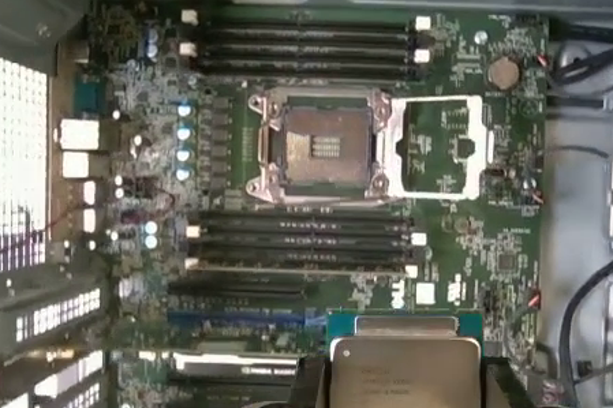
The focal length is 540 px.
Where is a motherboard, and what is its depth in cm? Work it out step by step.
Pixel: (317, 163)
Edge pixels: (99, 175), (536, 186)
Size in pixels = √((536 - 99)² + (186 - 175)²) = 437 px
Physical size ≈ 28.6 cm
Distance from the camera = focal length · physical size / size in pixels = 540 · 28.6 / 437 = 35.3 cm
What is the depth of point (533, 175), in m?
0.358
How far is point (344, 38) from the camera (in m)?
0.352
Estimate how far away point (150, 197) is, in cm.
35.5
